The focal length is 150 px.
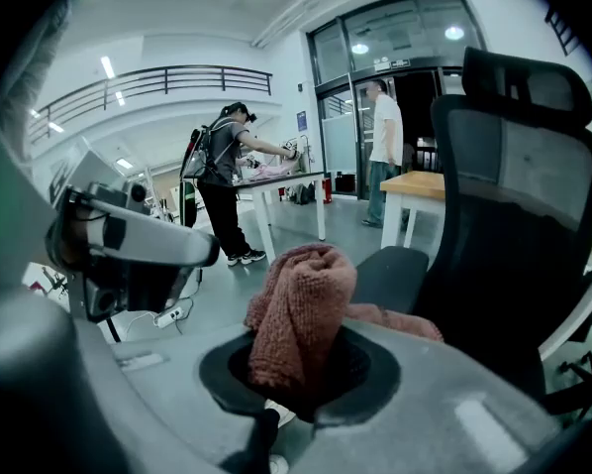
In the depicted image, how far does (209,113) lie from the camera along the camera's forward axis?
242.5 cm

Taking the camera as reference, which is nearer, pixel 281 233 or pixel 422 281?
pixel 422 281

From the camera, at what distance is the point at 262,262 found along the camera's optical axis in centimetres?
147.9

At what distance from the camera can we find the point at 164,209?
2110 mm

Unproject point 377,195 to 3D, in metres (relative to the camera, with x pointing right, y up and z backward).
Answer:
(0.950, 0.486, -1.591)

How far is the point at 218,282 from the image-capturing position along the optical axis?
1.275 metres

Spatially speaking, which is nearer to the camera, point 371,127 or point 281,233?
point 281,233

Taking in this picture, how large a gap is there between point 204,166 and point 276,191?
298.7cm

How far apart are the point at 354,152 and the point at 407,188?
10.068 feet

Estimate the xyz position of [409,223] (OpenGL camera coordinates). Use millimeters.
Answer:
(967, 120, -1094)

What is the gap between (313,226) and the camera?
208.7 centimetres

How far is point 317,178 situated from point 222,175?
826mm

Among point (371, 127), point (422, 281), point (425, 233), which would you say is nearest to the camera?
point (422, 281)

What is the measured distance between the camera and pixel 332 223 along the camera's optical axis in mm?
2093

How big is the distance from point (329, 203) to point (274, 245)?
5.954 feet

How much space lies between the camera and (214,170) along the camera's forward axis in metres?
1.046

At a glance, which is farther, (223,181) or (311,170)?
(311,170)

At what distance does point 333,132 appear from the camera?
2.930 metres

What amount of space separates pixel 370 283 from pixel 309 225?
2011 mm

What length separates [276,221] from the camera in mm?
2503

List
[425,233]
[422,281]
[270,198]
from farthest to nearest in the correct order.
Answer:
[270,198] > [425,233] > [422,281]

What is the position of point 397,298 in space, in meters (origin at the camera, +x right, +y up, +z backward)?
(0.101, -0.061, -0.125)

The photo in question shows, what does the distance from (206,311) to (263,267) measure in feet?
2.057
